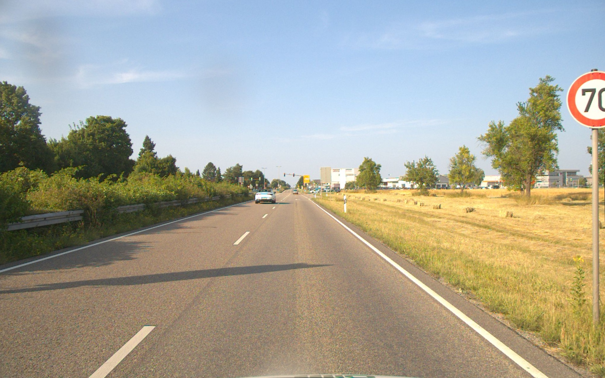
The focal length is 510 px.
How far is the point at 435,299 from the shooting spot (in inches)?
280

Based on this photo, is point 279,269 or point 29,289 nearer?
point 29,289

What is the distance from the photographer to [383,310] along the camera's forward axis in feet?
20.6

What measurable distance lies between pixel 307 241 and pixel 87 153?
53821mm

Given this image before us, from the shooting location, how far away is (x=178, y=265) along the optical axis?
32.3ft

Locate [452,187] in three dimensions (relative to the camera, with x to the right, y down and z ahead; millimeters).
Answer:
(20823, 208, 72767)

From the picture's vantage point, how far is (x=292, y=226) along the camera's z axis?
20015 millimetres

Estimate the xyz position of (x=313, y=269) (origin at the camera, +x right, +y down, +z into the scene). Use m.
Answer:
(0.10, 1.49, 9.53)

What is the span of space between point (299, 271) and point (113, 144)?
64200mm

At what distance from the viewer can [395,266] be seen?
32.5 ft

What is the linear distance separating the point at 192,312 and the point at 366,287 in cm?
288

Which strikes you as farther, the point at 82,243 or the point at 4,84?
the point at 4,84

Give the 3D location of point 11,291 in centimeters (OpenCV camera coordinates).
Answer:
(-429, 146, 736)

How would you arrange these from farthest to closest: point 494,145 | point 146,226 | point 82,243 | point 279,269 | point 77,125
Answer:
point 77,125, point 494,145, point 146,226, point 82,243, point 279,269

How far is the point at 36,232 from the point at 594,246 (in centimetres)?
1621

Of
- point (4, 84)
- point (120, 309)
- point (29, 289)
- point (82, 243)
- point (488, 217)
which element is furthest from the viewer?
point (4, 84)

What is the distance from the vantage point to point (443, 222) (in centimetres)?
2706

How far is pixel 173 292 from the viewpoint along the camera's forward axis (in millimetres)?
7320

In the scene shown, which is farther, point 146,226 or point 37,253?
point 146,226

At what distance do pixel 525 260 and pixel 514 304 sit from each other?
642cm

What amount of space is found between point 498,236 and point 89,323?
17526 mm

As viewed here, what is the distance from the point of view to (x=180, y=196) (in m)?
27.9

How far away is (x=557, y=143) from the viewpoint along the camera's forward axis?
3964cm
